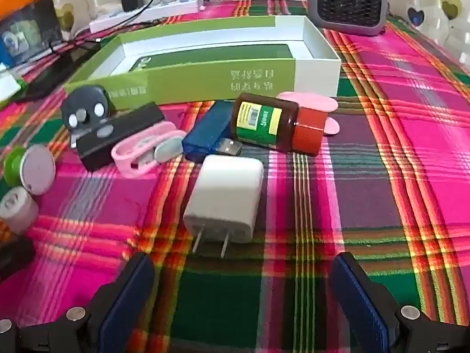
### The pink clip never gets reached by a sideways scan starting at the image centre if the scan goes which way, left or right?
Right

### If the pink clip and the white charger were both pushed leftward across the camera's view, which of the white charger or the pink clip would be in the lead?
The pink clip

